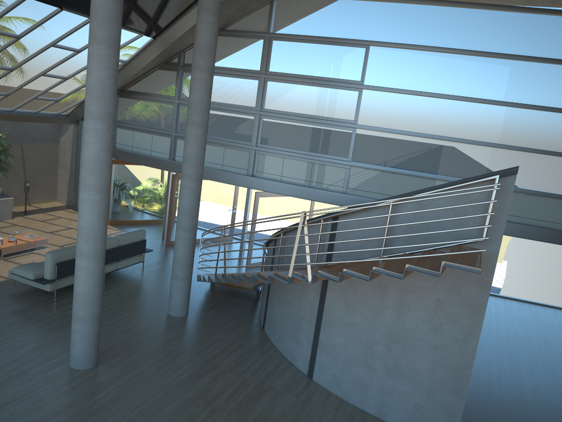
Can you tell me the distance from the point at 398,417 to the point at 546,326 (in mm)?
6485

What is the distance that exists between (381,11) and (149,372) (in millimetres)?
8804

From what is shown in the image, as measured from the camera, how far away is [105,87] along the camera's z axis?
20.1ft

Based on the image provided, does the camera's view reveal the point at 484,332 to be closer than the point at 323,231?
No

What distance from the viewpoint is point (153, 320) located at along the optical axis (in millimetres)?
8649

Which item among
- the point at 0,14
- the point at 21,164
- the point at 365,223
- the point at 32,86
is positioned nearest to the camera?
the point at 365,223

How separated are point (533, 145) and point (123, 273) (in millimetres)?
9326

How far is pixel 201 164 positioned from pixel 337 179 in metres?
4.16

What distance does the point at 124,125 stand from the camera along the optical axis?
46.6 feet

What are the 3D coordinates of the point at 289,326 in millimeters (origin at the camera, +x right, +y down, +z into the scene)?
(138, 1873, 7889)

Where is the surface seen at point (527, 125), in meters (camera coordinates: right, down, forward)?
(5.27, -1.84, 10.42)

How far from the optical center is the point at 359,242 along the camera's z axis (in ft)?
21.9

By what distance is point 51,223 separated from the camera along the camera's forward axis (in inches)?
546

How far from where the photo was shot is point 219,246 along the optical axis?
7.17 metres

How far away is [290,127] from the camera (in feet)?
39.0

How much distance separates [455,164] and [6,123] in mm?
12519

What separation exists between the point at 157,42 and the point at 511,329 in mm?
10384

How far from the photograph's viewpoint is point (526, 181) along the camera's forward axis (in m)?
10.6

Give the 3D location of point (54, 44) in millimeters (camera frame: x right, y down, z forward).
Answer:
(-4730, -3480, 10168)

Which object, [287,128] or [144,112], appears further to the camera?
[144,112]

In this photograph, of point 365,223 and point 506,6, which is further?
point 506,6

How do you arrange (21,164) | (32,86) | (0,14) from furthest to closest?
(21,164), (32,86), (0,14)

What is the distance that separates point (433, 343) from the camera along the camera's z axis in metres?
6.16
